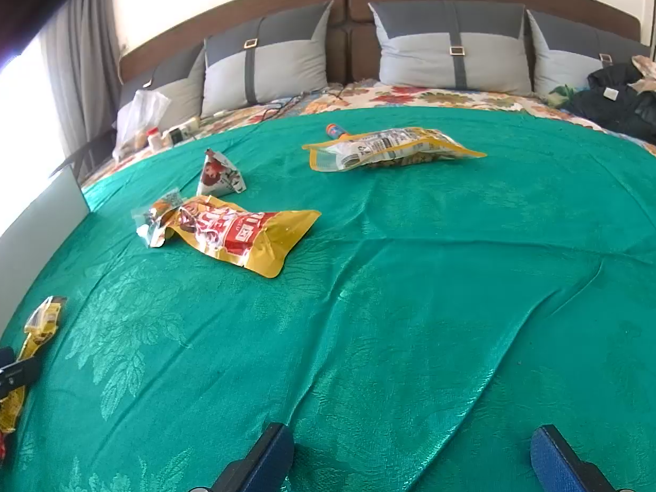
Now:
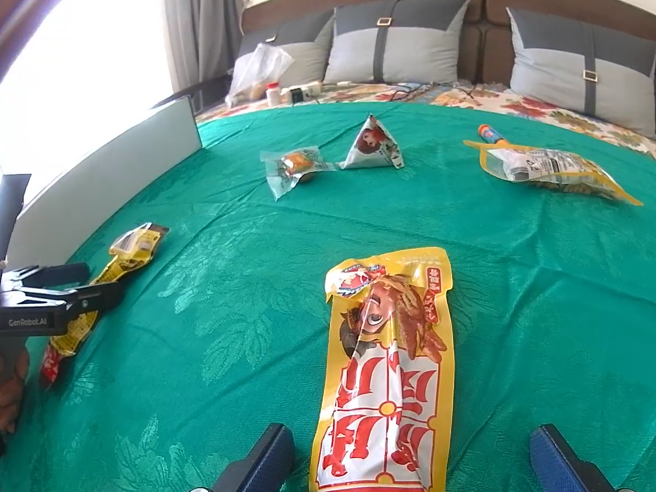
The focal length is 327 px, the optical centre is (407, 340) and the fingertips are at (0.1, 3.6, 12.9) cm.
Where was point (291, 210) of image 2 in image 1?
[157, 253]
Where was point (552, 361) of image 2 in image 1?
[372, 322]
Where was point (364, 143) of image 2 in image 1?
[207, 177]
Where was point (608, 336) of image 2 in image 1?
[435, 285]
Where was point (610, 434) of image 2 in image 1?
[442, 378]
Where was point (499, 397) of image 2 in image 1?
[319, 366]
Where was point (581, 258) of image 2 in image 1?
[411, 221]
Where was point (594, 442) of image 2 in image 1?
[424, 389]
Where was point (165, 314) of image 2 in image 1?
[72, 372]
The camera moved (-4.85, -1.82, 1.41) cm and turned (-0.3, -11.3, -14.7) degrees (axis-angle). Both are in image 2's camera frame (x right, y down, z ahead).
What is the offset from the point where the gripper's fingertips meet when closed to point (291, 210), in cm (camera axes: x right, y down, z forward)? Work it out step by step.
In image 1: (157, 253)
Lens distortion: too large to triangulate
Depth by eye ~ 21.9 cm
Right of the camera ~ -8.6 cm
Down from the camera ~ -9.7 cm
Offset = (right, down, depth) - fingertips = (-8.6, -9.7, 21.9) - (0.1, 3.6, 12.9) = (-8.7, -13.3, 9.0) cm
Between the fingers? no
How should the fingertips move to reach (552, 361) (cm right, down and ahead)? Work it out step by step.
In image 1: (372, 322)
Lens distortion: too large to triangulate
Depth by eye ~ 13.5 cm
Right of the camera ~ 6.4 cm
Down from the camera ~ 0.9 cm
Offset = (right, down, depth) - fingertips = (6.4, 0.9, 13.5) - (0.1, 3.6, 12.9) = (6.3, -2.7, 0.6) cm
Between the fingers? no
